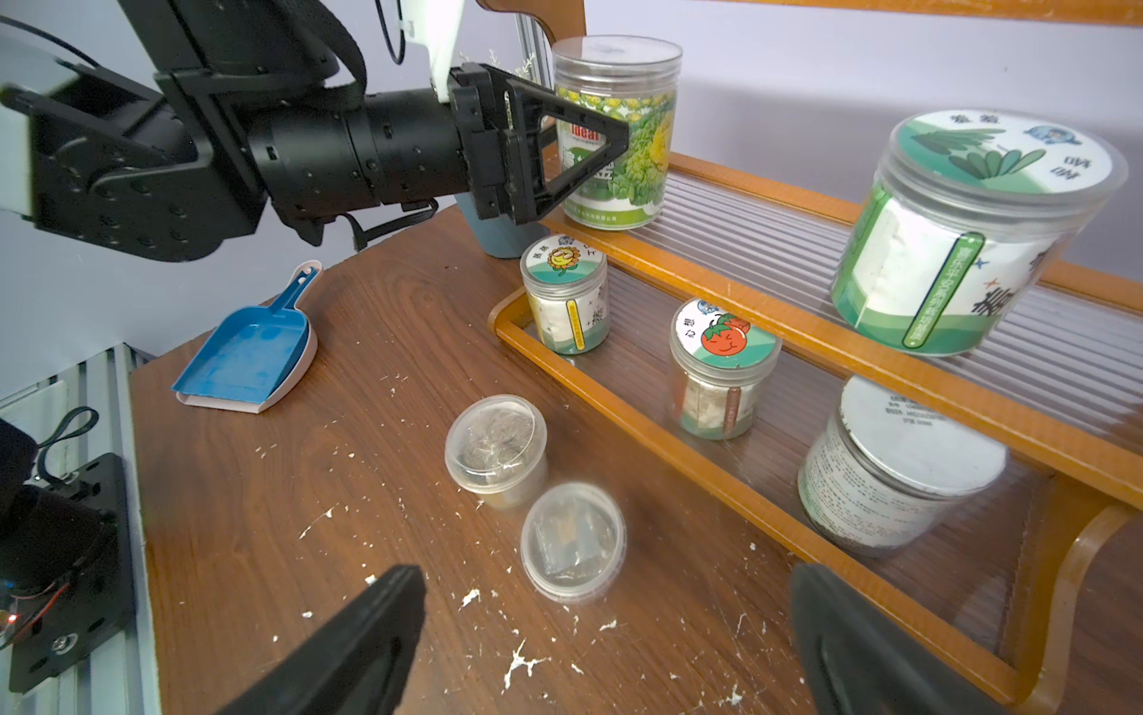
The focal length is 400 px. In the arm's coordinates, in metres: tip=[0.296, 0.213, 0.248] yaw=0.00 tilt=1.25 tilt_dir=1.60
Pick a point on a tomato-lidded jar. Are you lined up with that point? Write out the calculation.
Tomato-lidded jar: at (721, 372)
Going straight down, the gripper lands: below the image
Offset right in the image ≈ 0.085 m
Offset up in the image ≈ 0.175 m
Image right, in the arm's axes = (cos(yaw), sin(yaw)) = (cos(0.00), sin(0.00)) = (1.000, 0.000)
Image up, in the arm's axes = (-sin(yaw), cos(yaw)) = (0.000, 1.000)
Move = offset right × image right + offset up × image up = 0.085 × (1.000, 0.000) + 0.175 × (0.000, 1.000) = (0.085, 0.175) m
New position = tip + move = (0.296, 0.213) + (0.085, 0.175) = (0.381, 0.388) m
Length of the move = √(0.085² + 0.175²) = 0.195 m
Lined up (within 0.02 m)? 0.195 ≥ 0.02, so no
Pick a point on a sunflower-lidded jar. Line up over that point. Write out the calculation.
Sunflower-lidded jar: at (563, 303)
Going straight down, the gripper lands: below the image
Offset right in the image ≈ -0.041 m
Offset up in the image ≈ 0.279 m
Image right, in the arm's axes = (cos(yaw), sin(yaw)) = (cos(0.00), sin(0.00)) = (1.000, 0.000)
Image up, in the arm's axes = (-sin(yaw), cos(yaw)) = (0.000, 1.000)
Move = offset right × image right + offset up × image up = -0.041 × (1.000, 0.000) + 0.279 × (0.000, 1.000) = (-0.041, 0.279) m
New position = tip + move = (0.296, 0.213) + (-0.041, 0.279) = (0.255, 0.492) m
Length of the move = √((-0.041)² + 0.279²) = 0.282 m
Lined up to begin with (within 0.02 m)? 0.282 ≥ 0.02, so no
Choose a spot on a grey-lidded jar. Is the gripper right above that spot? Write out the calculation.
Grey-lidded jar: at (898, 478)
Going straight down, the gripper lands: below the image
Offset right in the image ≈ 0.158 m
Offset up in the image ≈ 0.083 m
Image right, in the arm's axes = (cos(yaw), sin(yaw)) = (cos(0.00), sin(0.00)) = (1.000, 0.000)
Image up, in the arm's axes = (-sin(yaw), cos(yaw)) = (0.000, 1.000)
Move = offset right × image right + offset up × image up = 0.158 × (1.000, 0.000) + 0.083 × (0.000, 1.000) = (0.158, 0.083) m
New position = tip + move = (0.296, 0.213) + (0.158, 0.083) = (0.454, 0.296) m
Length of the move = √(0.158² + 0.083²) = 0.178 m
Lined up (within 0.02 m)? 0.178 ≥ 0.02, so no
